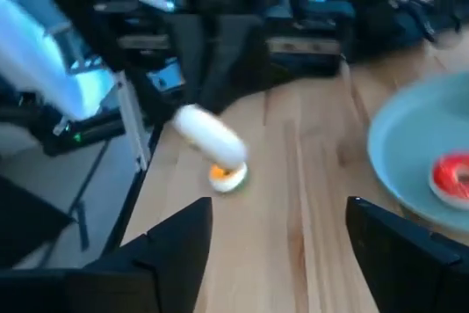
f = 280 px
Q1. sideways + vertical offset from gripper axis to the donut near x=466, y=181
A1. The alignment correction needed for the donut near x=466, y=181 in the end effector's frame is 154 millimetres to the right and 37 millimetres down.

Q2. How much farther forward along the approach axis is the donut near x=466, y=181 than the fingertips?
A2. The forward offset of the donut near x=466, y=181 from the gripper's fingertips along the tool axis is 103 millimetres.

